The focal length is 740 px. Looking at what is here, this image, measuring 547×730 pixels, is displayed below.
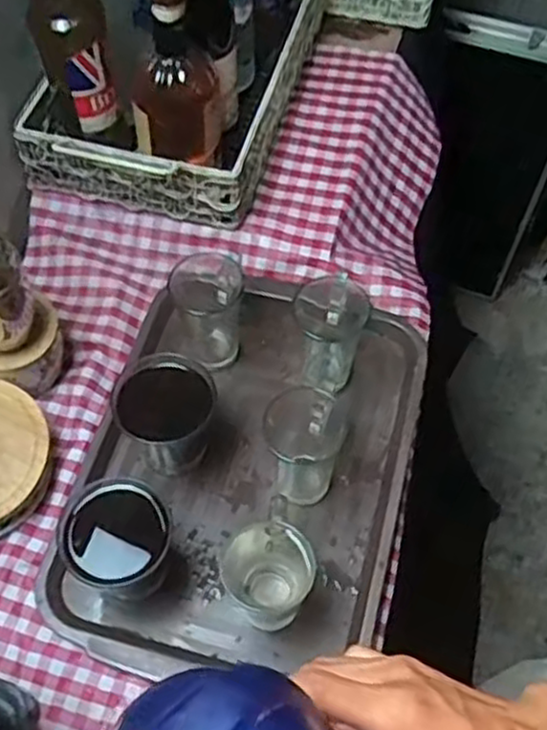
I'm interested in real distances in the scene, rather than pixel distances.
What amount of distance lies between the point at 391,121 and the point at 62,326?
0.47m

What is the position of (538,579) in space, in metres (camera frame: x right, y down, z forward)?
(0.475, 0.387, 1.321)

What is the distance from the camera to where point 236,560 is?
2.136 feet

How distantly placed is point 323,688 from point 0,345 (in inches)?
19.60

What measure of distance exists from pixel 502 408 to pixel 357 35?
2.640 ft

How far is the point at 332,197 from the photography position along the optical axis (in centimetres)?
85.7

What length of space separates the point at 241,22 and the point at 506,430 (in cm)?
95.5

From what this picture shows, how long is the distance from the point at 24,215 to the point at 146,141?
166mm

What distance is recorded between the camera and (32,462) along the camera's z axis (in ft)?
2.18

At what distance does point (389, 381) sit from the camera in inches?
30.32

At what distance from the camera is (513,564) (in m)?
1.33

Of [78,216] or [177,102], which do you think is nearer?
[177,102]

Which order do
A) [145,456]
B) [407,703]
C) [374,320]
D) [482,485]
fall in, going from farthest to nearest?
[482,485]
[374,320]
[145,456]
[407,703]

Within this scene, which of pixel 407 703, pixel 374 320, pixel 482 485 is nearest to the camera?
pixel 407 703

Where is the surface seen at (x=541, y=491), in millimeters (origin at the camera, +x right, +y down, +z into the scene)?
(510, 244, 1415)

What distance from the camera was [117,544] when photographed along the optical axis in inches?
26.67

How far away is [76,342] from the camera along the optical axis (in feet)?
2.56

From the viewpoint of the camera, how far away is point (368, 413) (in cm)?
74.3

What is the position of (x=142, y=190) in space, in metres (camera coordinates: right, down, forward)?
(-0.144, -0.187, 0.816)

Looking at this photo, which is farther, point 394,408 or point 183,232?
point 183,232

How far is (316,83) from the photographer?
0.96 metres

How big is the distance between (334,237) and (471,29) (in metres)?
0.62

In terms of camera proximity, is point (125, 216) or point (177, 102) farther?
point (125, 216)
